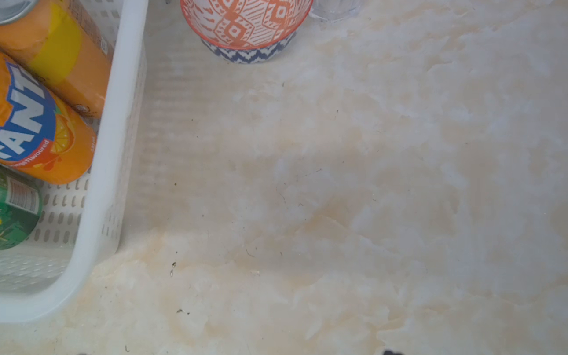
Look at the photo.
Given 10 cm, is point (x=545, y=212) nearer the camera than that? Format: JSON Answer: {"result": false}
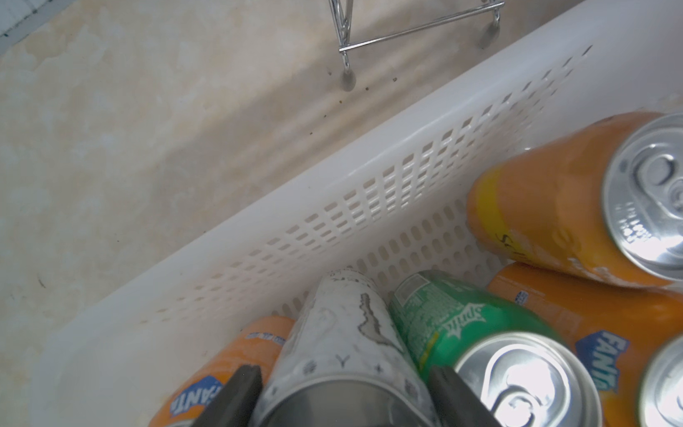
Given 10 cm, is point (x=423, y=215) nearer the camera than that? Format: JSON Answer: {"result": false}
